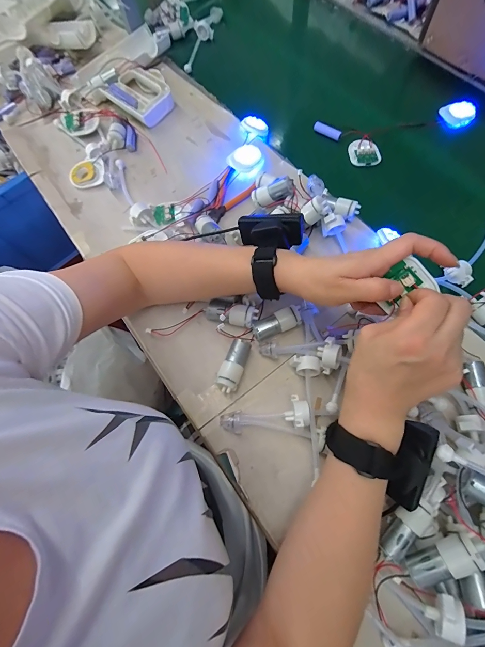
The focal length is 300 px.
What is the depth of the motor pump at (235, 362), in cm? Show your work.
Opposite edges: (243, 339), (223, 393)
Actual size ≈ 6.8 cm
Size in the image = sqrt((243 - 223)^2 + (393 - 339)^2) = 58 px
Distance = focal length * actual size / size in the image = 300 * 6.8 / 58 = 35.2 cm
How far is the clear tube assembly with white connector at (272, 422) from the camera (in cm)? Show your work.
Opposite edges: (220, 416), (310, 422)
Actual size ≈ 9.9 cm
Size in the image = sqrt((310 - 220)^2 + (422 - 416)^2) = 90 px
Distance = focal length * actual size / size in the image = 300 * 9.9 / 90 = 33.0 cm
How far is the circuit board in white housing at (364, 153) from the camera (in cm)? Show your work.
Opposite edges: (347, 152), (380, 152)
Actual size ≈ 5.4 cm
Size in the image = 380 - 347 = 33 px
Distance = focal length * actual size / size in the image = 300 * 5.4 / 33 = 49.1 cm
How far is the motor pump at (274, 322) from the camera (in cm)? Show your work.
Opposite edges: (252, 333), (299, 313)
Actual size ≈ 6.4 cm
Size in the image = sqrt((299 - 252)^2 + (333 - 313)^2) = 51 px
Distance = focal length * actual size / size in the image = 300 * 6.4 / 51 = 37.6 cm
